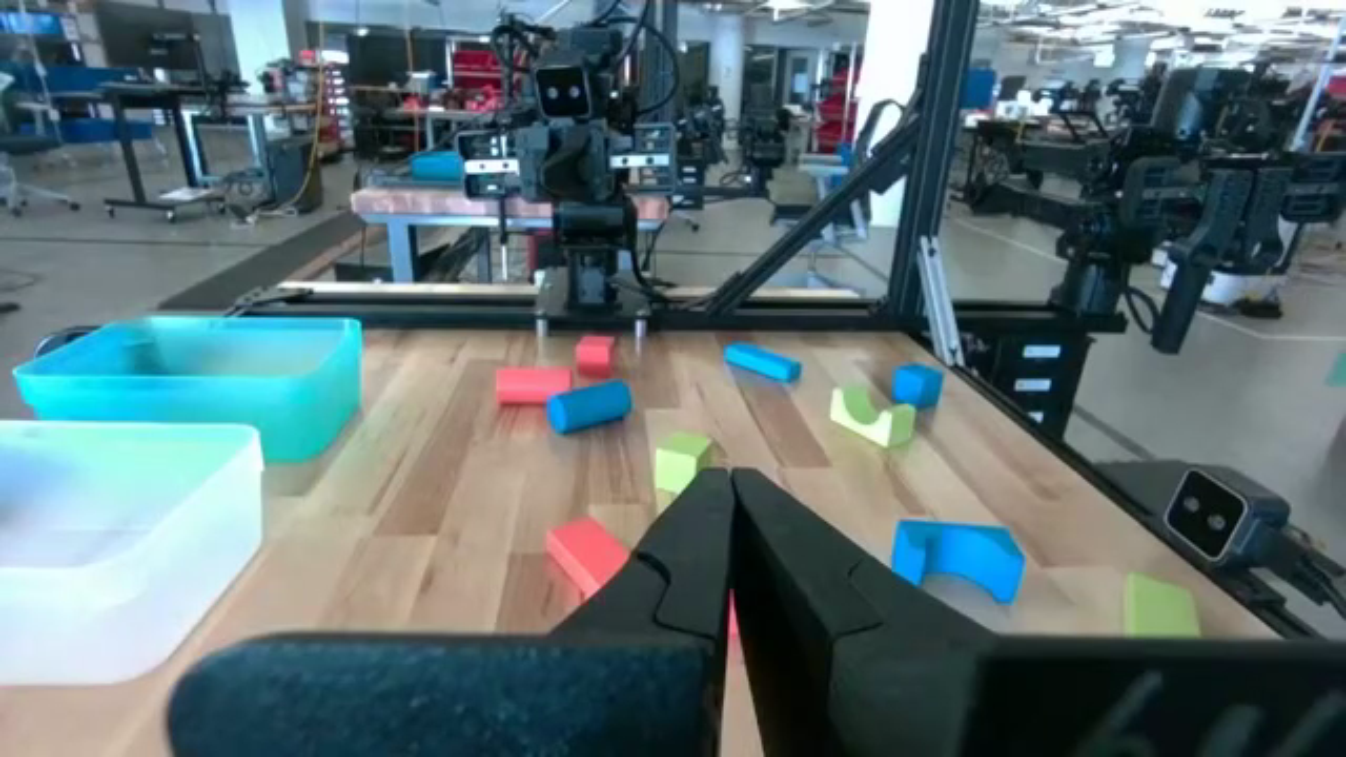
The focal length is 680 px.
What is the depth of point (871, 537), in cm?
41.4
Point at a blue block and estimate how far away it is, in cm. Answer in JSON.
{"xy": [960, 549], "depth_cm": 37.7}
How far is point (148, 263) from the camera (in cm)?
328.9
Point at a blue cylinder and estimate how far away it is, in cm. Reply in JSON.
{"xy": [592, 406], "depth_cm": 52.2}
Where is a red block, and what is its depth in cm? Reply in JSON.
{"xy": [526, 385], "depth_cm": 55.6}
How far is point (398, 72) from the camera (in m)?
3.806
